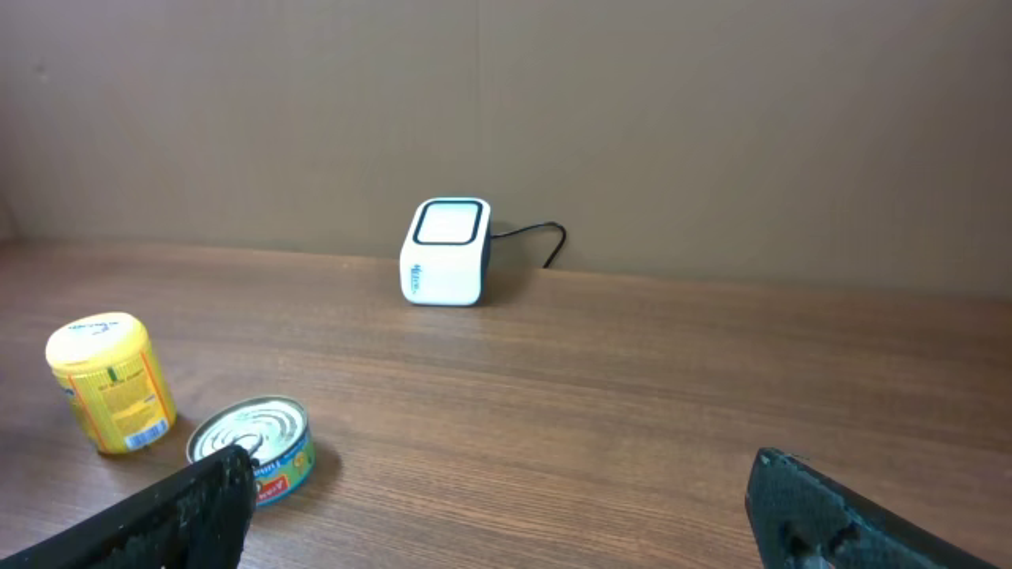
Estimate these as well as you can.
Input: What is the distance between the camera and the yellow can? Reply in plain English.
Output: It's roughly 34.1 cm from the lens.
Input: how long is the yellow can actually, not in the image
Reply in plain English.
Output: I'd say 10.1 cm.
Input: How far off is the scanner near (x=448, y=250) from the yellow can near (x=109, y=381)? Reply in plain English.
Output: That's roughly 30.9 cm.
